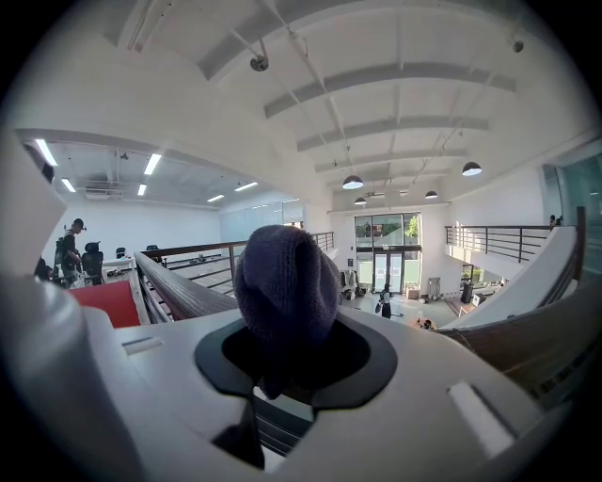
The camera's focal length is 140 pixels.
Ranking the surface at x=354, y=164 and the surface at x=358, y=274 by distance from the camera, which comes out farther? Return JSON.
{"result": "surface at x=358, y=274"}
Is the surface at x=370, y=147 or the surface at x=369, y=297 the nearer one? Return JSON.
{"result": "surface at x=370, y=147"}
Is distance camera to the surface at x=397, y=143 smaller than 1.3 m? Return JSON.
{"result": false}
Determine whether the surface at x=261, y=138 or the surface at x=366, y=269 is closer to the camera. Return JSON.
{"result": "surface at x=261, y=138"}
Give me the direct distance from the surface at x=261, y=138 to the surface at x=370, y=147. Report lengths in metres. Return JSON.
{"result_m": 3.01}
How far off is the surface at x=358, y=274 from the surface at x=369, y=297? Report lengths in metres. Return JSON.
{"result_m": 1.23}
